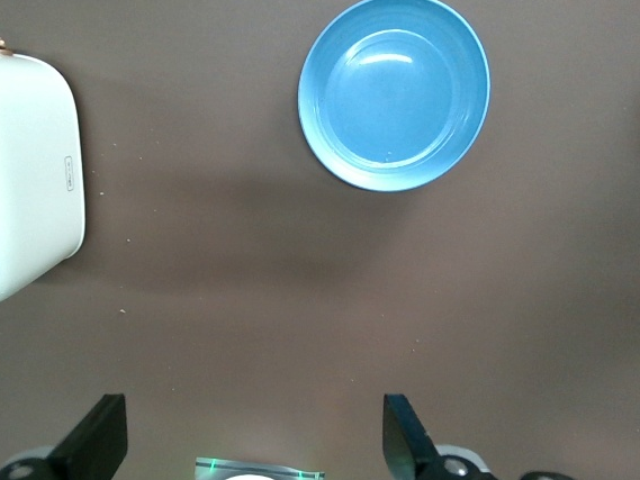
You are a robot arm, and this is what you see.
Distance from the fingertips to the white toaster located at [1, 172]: 32.6cm.
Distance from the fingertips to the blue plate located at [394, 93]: 39.9cm.
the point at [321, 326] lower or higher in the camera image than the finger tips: Higher.
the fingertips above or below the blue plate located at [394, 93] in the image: Below.
